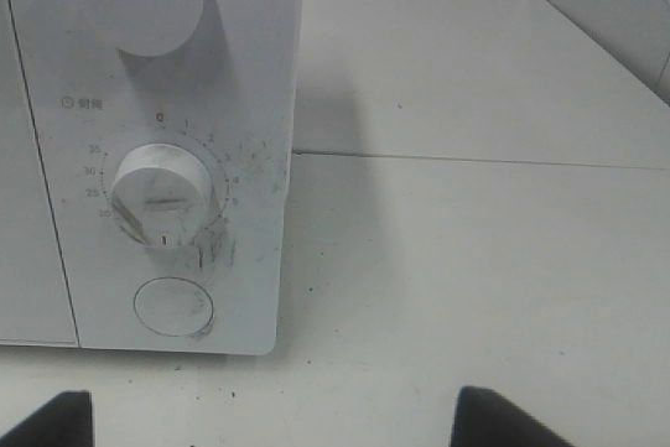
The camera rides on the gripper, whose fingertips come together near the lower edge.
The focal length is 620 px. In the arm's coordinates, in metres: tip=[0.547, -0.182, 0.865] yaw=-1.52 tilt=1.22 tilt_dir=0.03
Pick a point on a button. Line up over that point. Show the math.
Button: pixel (172, 306)
Spot straight below the gripper: below the picture
Offset right in the picture ≈ -0.037 m
Offset up in the picture ≈ 0.132 m
Picture right, in the arm's axes = (cos(yaw), sin(yaw)) = (cos(-1.52), sin(-1.52)) = (0.051, -0.999)
Picture up, in the arm's axes = (-sin(yaw), cos(yaw)) = (0.999, 0.051)
Move = offset right × picture right + offset up × picture up = -0.037 × (0.051, -0.999) + 0.132 × (0.999, 0.051) = (0.130, 0.044) m
Goal = tip + move = (0.547, -0.182) + (0.130, 0.044) = (0.677, -0.138) m
Length of the move = √(0.130² + 0.044²) = 0.137 m
Lined up to begin with (within 0.02 m)? 0.137 ≥ 0.02, so no
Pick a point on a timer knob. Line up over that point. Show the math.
Timer knob: pixel (162, 188)
Spot straight below the gripper: below the picture
Offset right in the picture ≈ -0.037 m
Offset up in the picture ≈ 0.121 m
Picture right, in the arm's axes = (cos(yaw), sin(yaw)) = (cos(-1.52), sin(-1.52)) = (0.051, -0.999)
Picture up, in the arm's axes = (-sin(yaw), cos(yaw)) = (0.999, 0.051)
Move = offset right × picture right + offset up × picture up = -0.037 × (0.051, -0.999) + 0.121 × (0.999, 0.051) = (0.119, 0.043) m
Goal = tip + move = (0.547, -0.182) + (0.119, 0.043) = (0.666, -0.139) m
Length of the move = √(0.119² + 0.043²) = 0.127 m
Lined up to begin with (within 0.02 m)? 0.127 ≥ 0.02, so no
